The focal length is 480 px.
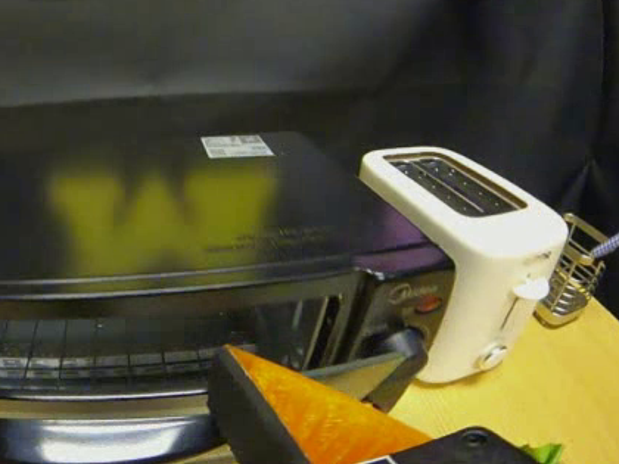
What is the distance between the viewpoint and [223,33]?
1.679 ft

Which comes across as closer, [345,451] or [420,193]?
[345,451]

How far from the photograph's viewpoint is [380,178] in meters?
0.405

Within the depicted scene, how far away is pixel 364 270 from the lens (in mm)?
202

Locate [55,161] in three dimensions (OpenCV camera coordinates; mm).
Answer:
(-166, -52, 273)

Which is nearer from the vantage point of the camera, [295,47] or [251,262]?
[251,262]

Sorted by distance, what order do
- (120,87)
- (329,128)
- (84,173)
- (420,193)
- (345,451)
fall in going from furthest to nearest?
(329,128) > (120,87) > (420,193) > (84,173) > (345,451)

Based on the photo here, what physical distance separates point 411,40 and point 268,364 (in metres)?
0.603

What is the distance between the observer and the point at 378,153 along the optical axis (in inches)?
18.07

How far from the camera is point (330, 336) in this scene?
22.3 cm

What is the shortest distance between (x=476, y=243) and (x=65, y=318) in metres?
0.256

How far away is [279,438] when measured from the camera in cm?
10.5

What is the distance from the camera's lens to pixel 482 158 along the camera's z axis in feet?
2.511

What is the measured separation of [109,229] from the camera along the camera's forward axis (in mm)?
201

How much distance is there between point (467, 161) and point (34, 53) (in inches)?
19.45

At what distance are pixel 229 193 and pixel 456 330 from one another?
210 millimetres

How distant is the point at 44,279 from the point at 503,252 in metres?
0.276

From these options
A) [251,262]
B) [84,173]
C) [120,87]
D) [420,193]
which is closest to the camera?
[251,262]

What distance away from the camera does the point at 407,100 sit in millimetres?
655

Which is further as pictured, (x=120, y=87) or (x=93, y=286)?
(x=120, y=87)

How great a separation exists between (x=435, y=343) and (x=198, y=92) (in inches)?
16.11

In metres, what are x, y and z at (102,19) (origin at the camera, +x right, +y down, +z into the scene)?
(-0.221, -0.279, 0.451)

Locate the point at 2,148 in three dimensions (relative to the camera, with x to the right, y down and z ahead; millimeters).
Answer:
(-360, -112, 463)
